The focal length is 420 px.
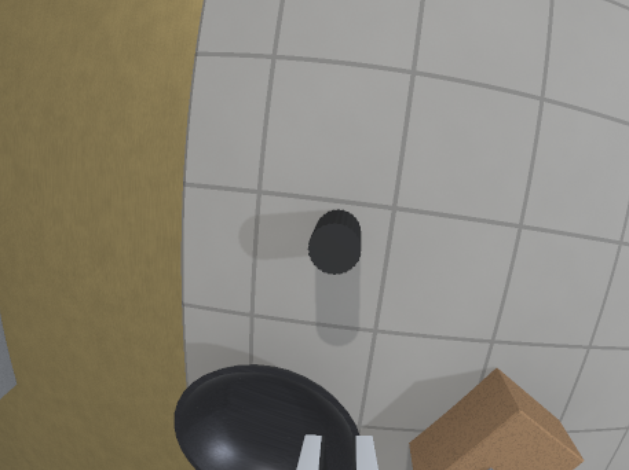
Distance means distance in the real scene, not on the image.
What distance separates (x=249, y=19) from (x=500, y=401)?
0.196 meters

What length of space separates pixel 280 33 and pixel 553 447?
216 mm

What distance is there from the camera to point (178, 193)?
3.626 feet

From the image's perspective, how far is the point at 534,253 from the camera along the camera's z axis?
0.168 m

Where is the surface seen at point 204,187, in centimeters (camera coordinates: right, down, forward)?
(-4.7, -2.0, 17.6)

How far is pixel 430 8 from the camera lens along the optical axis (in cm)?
14.9

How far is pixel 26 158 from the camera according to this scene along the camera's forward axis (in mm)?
1131

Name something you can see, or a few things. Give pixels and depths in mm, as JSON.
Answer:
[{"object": "box", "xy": [497, 445], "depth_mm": 153}, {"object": "cap", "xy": [336, 242], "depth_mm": 148}, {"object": "bowl", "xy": [260, 430], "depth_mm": 200}]

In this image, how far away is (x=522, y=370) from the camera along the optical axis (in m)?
0.182

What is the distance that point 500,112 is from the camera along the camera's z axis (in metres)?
0.156

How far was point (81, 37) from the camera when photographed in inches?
40.34

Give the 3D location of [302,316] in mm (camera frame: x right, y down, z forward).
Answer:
(-6, 37, 186)

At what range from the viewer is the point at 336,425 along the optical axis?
0.610ft
